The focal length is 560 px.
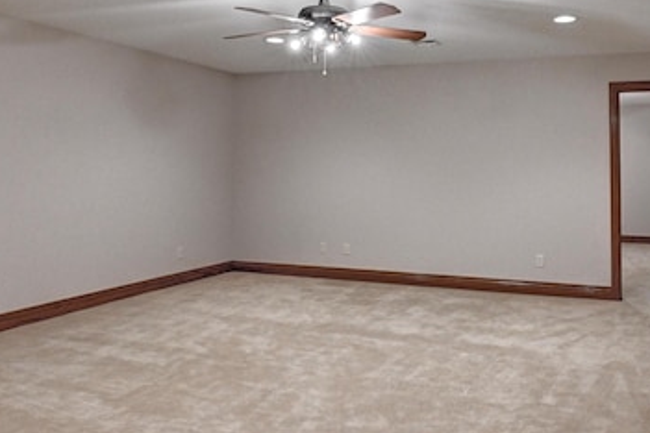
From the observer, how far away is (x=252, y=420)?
118 inches

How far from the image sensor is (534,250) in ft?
18.3

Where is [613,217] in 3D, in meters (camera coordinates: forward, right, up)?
(5.17, 2.82, -0.02)

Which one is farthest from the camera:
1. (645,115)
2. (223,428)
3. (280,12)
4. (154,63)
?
(645,115)

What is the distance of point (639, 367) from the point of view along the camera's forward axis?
3446mm

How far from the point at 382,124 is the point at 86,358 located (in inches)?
144

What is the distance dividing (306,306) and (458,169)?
7.01 feet

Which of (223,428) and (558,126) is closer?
(223,428)

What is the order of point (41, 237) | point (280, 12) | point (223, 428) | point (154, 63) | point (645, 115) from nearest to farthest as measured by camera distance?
point (223, 428)
point (280, 12)
point (41, 237)
point (154, 63)
point (645, 115)

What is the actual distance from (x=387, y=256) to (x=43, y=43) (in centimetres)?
386

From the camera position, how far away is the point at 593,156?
524 cm

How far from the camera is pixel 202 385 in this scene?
138 inches

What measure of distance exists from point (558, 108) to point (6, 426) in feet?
16.2

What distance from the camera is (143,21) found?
4.61 meters

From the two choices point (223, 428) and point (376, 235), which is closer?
point (223, 428)

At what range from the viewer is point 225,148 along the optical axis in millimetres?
7160

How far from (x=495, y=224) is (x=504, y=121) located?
3.60ft

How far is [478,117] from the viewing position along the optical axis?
5.76 meters

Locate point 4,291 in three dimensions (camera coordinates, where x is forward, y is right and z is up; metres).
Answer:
(4.88, -2.42, -0.54)

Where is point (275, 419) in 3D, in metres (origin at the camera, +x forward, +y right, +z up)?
(3.00, -0.22, -0.99)

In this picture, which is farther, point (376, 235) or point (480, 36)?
point (376, 235)

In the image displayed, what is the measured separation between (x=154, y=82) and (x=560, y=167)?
4.29m

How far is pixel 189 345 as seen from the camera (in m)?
4.27
